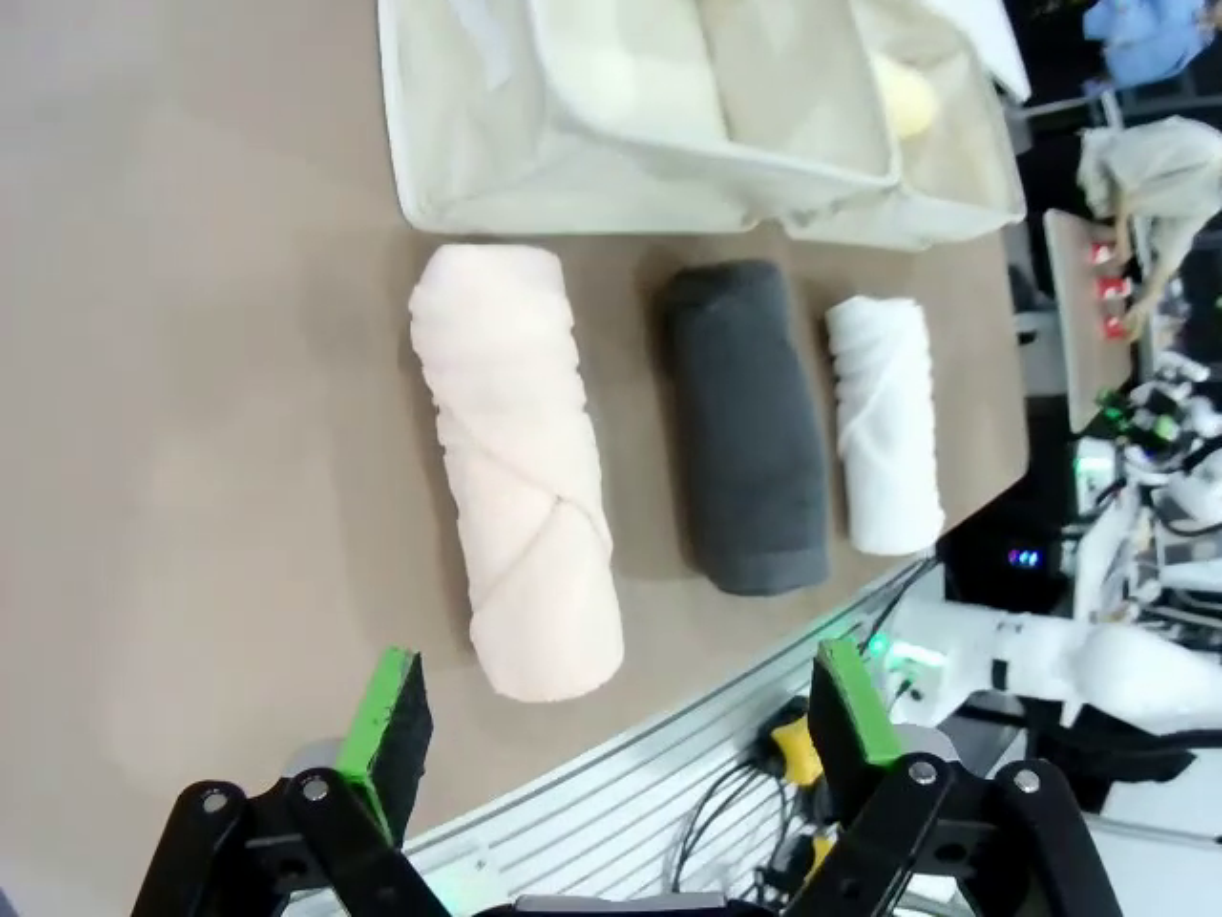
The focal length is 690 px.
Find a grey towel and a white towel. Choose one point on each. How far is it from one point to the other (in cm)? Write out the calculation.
Grey towel: pixel (749, 421), depth ~ 39.6 cm
White towel: pixel (489, 310), depth ~ 28.7 cm
Offset across the image ~ 13.8 cm
Depth offset = 39.6 - 28.7 = 10.9 cm
Distance = sqrt(offset across the image**2 + depth offset**2) = sqrt(13.8**2 + 10.9**2) = 17.6 cm
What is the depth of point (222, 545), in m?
0.275
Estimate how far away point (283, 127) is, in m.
0.284
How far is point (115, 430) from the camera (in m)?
0.243
